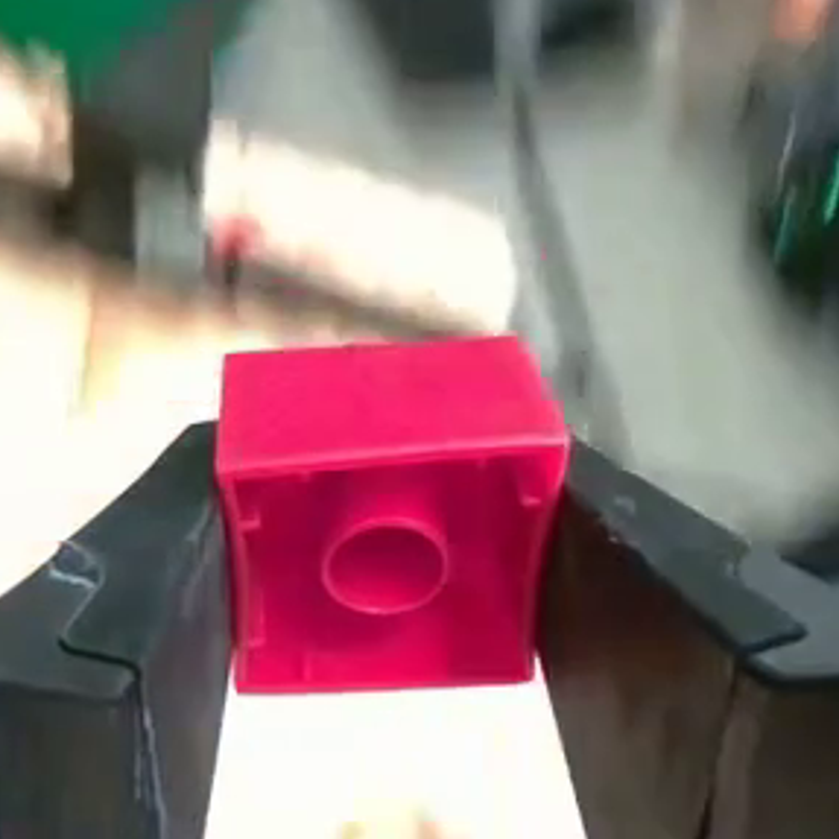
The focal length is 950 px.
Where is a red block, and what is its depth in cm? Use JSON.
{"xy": [387, 439], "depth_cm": 9.0}
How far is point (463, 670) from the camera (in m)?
0.102
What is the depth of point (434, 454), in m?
0.089
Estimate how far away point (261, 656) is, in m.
0.100
